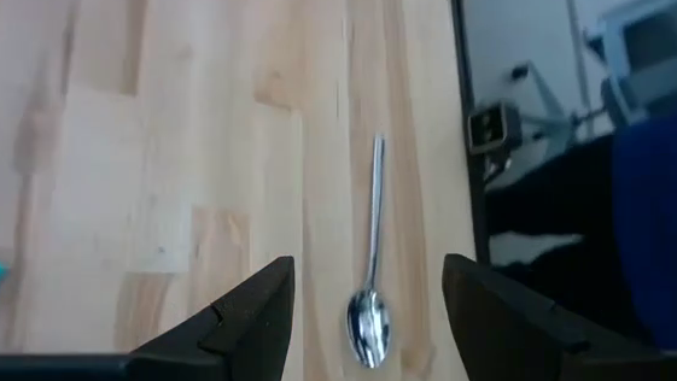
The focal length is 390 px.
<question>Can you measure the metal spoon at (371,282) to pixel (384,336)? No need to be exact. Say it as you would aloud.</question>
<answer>Five centimetres.</answer>
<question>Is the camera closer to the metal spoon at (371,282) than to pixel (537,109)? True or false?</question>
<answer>True.</answer>
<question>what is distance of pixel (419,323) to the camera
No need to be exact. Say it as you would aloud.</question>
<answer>Thirty-five centimetres.</answer>
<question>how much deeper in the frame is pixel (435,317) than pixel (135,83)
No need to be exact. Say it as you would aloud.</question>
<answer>Seven centimetres.</answer>
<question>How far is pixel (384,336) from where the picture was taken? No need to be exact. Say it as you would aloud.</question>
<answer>Thirty-one centimetres.</answer>
